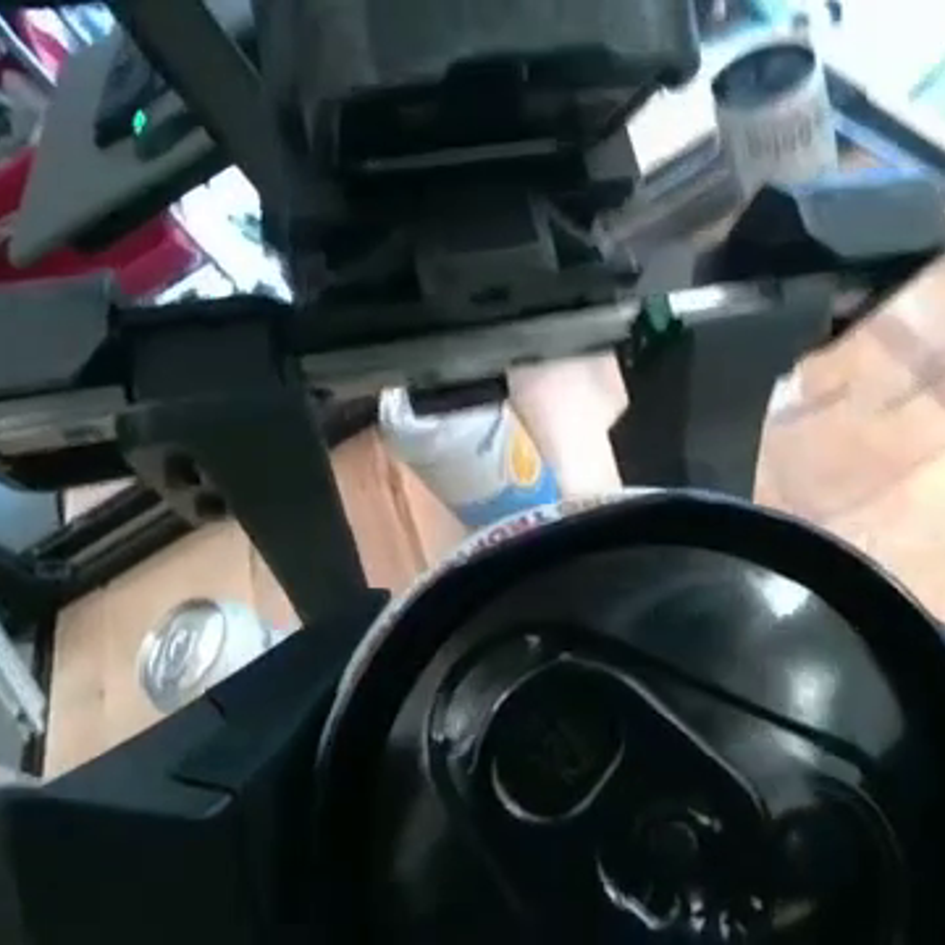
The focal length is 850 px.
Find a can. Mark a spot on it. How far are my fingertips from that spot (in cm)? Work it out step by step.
Where the fingertips would meet: at (620, 620), depth ≈ 10.9 cm
Can: at (213, 633), depth ≈ 42.5 cm
Forward = object depth - fingertip depth = 42.5 - 10.9 = 31.6 cm
Right of the fingertips ≈ -17.3 cm
Down from the fingertips ≈ 6.1 cm
Distance = √(forward² + right² + down²) = √(31.6² + (-17.3)² + 6.1²) = 36.5 cm
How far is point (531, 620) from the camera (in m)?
0.08
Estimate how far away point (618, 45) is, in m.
0.11
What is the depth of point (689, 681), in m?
0.07
